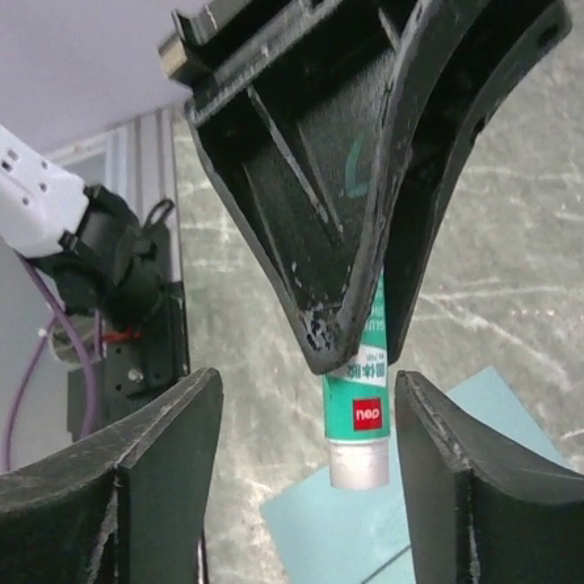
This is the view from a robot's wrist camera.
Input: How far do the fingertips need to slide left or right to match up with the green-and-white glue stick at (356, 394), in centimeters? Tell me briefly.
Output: 1.3 centimetres right, more or less.
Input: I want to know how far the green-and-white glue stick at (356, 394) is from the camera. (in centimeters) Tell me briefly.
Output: Estimated at 16.1 centimetres.
